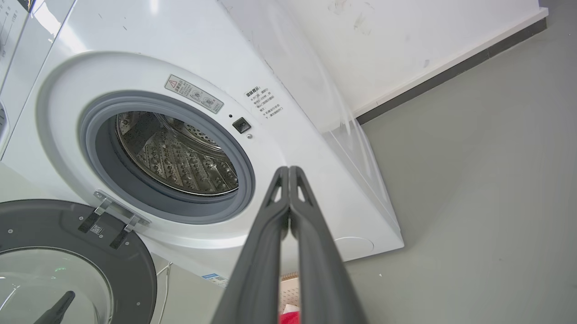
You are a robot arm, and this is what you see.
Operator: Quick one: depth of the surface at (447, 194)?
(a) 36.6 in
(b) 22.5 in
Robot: b
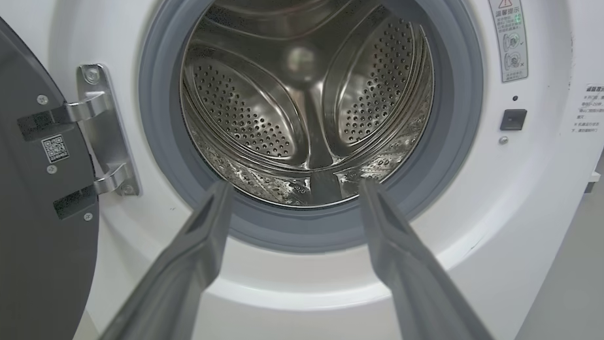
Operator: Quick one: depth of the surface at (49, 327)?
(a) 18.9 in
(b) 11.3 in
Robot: b
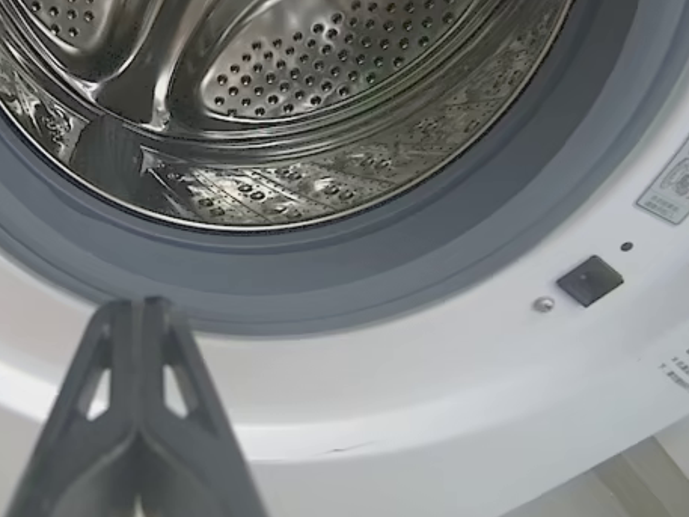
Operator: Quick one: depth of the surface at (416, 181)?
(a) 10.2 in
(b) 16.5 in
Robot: b
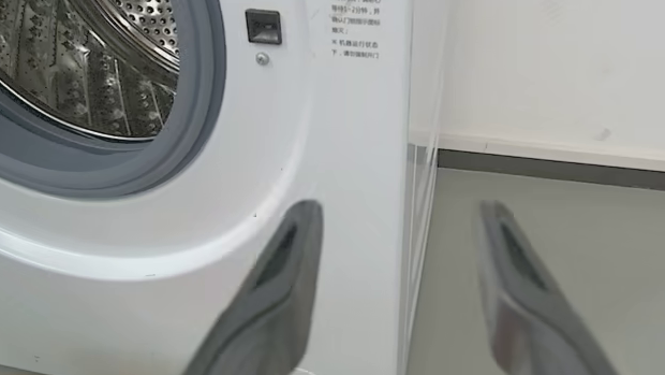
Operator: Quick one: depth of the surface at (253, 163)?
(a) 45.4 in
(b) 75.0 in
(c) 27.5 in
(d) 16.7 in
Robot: d
